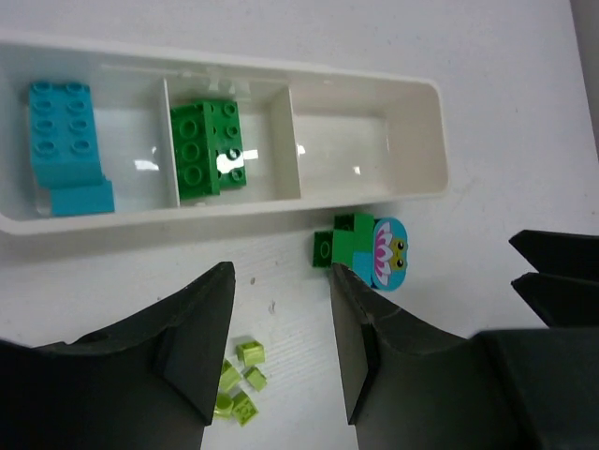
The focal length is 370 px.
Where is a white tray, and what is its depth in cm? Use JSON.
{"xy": [333, 138], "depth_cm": 32.4}
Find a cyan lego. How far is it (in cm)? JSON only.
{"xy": [63, 142], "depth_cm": 19.3}
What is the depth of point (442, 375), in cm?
4.6
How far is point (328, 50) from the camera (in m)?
0.328
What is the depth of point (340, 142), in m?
0.328
